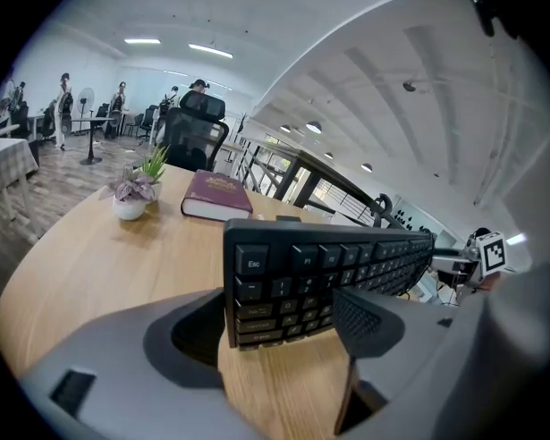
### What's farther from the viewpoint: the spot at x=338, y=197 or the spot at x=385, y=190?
spot at x=338, y=197

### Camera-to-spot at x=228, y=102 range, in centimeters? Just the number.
348.7

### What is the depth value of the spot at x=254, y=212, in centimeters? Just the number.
42.0

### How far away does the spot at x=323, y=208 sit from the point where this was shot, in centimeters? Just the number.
88.3

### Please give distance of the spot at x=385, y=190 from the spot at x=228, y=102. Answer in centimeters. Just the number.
683.9

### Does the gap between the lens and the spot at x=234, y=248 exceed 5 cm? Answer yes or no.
Yes.

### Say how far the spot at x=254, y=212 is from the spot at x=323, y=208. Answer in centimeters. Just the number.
61.0

